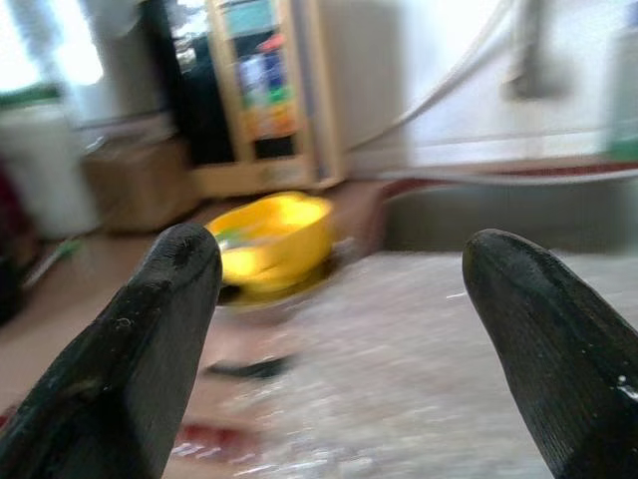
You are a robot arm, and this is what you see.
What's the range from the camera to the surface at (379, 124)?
about 676 millimetres
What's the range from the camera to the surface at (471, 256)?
about 102 millimetres
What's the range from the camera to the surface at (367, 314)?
about 268 millimetres
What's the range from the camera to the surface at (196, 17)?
about 513 millimetres
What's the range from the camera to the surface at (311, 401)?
about 215 millimetres
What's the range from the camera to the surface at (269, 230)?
about 393 millimetres
